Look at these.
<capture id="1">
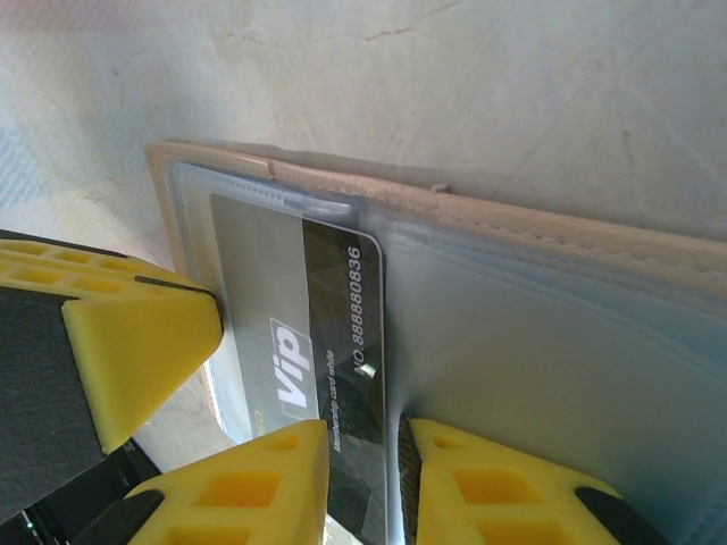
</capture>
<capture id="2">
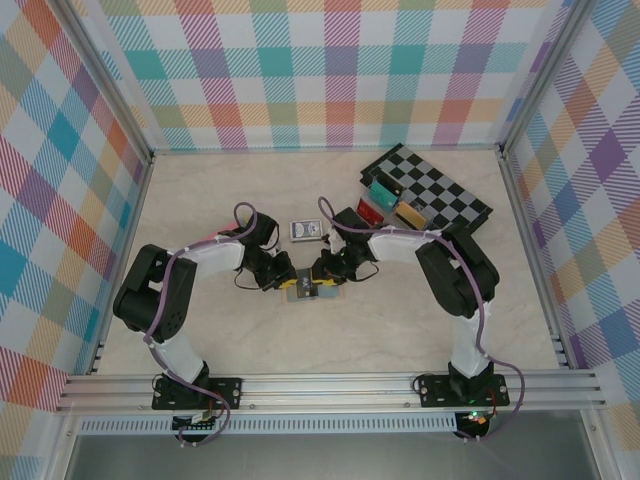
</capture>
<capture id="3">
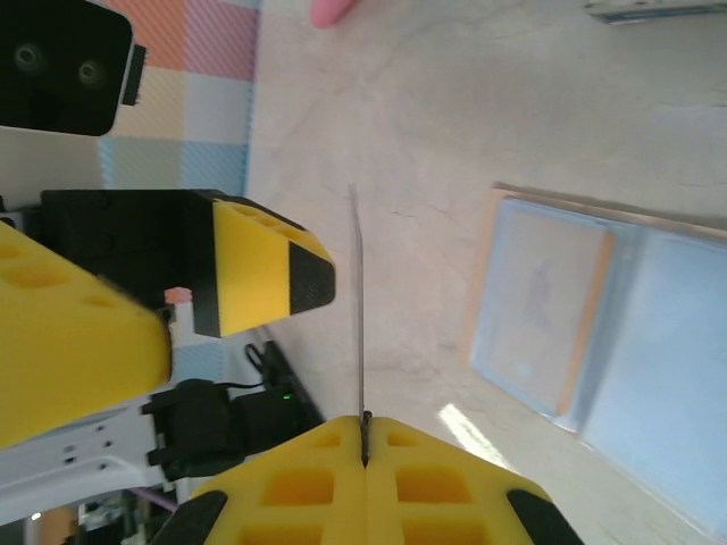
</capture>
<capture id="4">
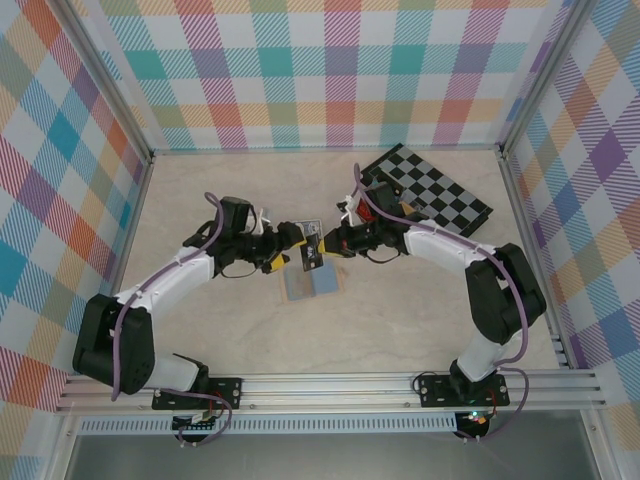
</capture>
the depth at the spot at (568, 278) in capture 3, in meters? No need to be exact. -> 0.19 m
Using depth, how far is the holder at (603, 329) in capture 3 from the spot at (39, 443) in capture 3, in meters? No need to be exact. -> 0.43 m
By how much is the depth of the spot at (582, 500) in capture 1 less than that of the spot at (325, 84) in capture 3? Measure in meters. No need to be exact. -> 0.33 m
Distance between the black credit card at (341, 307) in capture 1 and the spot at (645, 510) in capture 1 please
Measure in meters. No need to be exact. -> 0.06 m
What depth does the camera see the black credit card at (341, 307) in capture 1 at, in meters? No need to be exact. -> 0.09 m
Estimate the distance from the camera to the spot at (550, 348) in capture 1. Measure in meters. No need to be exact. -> 0.07 m
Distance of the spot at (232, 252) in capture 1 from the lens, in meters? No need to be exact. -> 0.11 m
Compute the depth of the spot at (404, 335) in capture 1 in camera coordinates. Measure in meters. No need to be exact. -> 0.08 m
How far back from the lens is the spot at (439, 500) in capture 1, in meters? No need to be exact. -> 0.06 m
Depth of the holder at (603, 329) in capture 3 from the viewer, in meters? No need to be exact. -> 0.18 m
